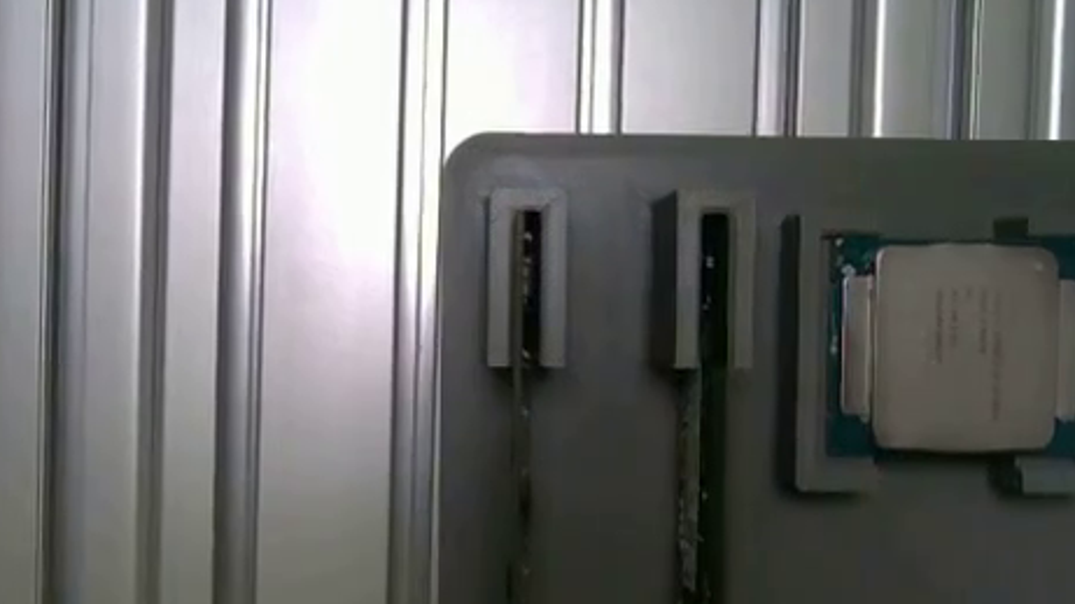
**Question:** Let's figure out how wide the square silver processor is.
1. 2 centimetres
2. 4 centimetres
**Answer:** 2

